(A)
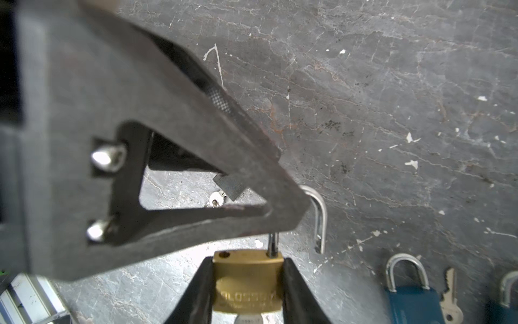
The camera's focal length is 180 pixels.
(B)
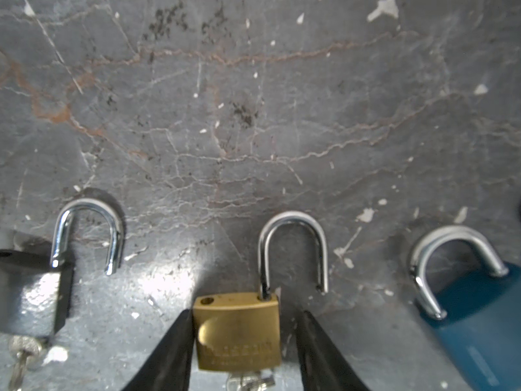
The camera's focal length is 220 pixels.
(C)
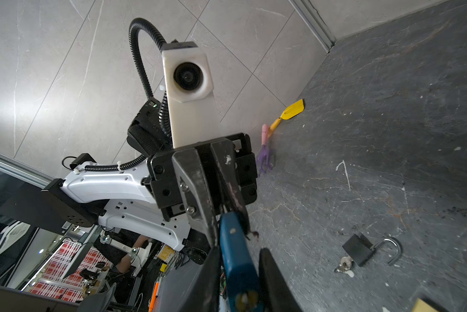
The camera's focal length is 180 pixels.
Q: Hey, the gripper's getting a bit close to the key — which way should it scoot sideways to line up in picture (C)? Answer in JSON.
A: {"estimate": "right"}
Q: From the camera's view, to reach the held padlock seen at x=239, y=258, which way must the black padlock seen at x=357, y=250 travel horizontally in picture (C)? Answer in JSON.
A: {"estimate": "left"}
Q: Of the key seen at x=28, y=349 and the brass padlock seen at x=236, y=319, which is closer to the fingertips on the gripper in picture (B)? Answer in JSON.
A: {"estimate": "brass padlock"}
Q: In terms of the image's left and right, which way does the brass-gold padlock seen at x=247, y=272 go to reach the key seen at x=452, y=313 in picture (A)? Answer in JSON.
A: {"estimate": "right"}
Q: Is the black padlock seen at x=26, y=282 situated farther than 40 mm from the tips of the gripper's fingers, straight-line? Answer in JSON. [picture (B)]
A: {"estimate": true}
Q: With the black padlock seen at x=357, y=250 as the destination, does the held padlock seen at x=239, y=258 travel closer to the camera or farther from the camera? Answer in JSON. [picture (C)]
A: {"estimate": "farther"}
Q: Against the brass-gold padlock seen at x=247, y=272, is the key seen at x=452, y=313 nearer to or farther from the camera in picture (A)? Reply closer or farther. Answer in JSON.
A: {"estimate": "farther"}
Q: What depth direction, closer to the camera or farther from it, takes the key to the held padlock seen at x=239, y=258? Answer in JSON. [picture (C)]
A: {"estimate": "closer"}
